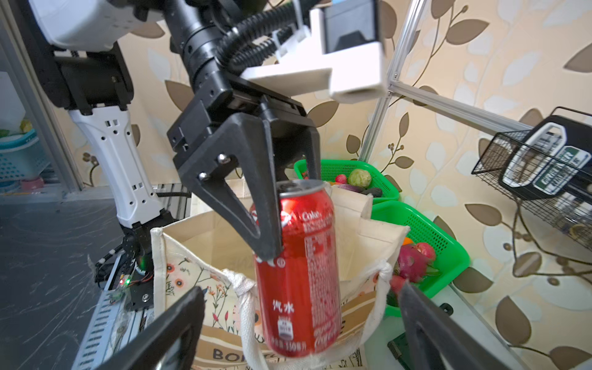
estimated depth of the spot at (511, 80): 48.9 centimeters
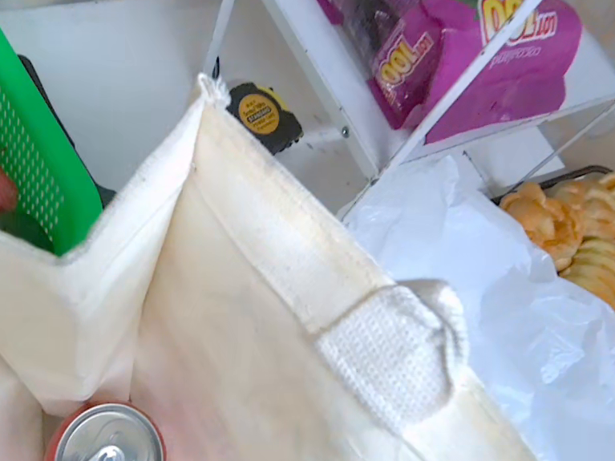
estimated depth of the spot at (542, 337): 49.1 centimeters
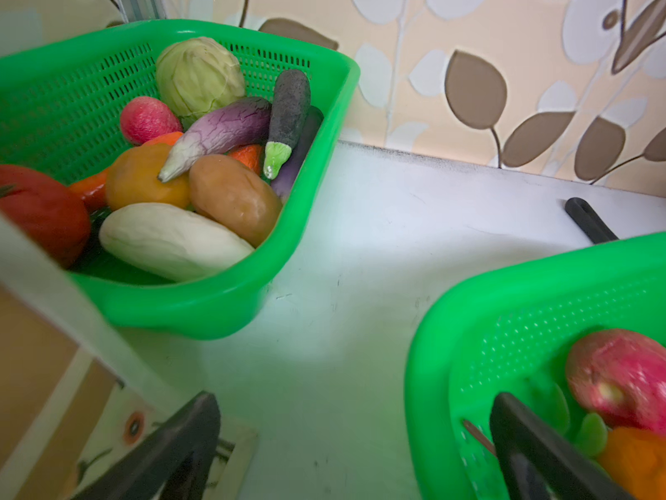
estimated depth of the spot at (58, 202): 20.2 centimeters
